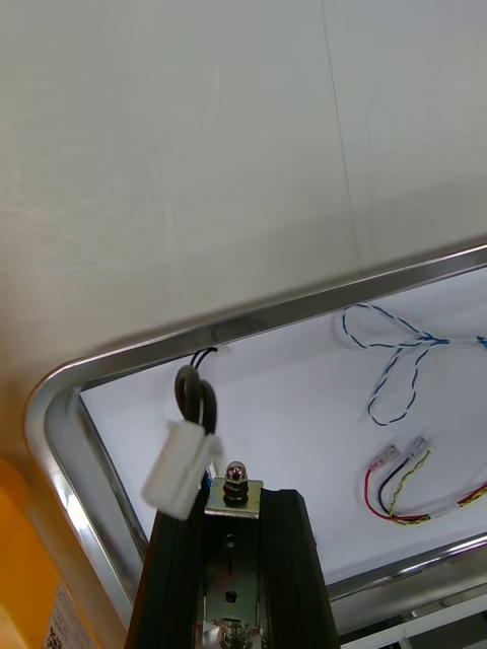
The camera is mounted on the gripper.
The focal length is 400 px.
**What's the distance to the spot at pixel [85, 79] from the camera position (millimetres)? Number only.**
176

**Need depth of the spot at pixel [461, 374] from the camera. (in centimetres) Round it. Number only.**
26

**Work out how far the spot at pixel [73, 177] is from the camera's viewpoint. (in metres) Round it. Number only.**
0.19

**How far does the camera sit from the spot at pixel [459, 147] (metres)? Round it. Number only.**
0.21

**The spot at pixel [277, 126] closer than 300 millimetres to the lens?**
Yes.

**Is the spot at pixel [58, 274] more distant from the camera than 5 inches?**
Yes.

